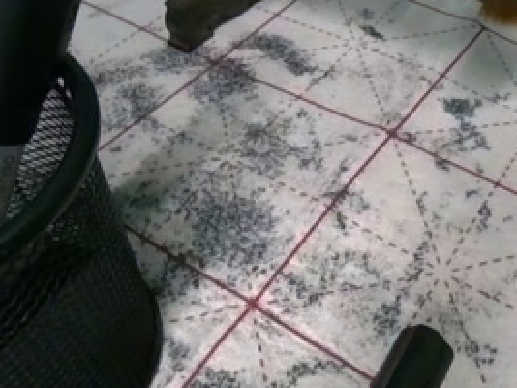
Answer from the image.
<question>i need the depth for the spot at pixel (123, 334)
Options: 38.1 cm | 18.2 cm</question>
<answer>18.2 cm</answer>
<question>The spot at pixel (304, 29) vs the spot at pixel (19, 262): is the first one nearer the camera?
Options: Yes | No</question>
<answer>No</answer>
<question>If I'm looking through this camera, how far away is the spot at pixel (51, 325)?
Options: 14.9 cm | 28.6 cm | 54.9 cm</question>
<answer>14.9 cm</answer>
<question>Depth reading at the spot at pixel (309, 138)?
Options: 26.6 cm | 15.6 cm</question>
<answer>26.6 cm</answer>
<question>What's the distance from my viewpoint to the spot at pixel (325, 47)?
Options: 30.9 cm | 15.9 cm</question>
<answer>30.9 cm</answer>
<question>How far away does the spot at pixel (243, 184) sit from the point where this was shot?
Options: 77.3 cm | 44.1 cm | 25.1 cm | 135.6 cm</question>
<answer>25.1 cm</answer>
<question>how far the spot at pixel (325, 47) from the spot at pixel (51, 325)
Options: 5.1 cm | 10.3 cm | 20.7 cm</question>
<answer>20.7 cm</answer>
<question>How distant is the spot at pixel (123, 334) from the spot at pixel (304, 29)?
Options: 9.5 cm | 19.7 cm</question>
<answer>19.7 cm</answer>
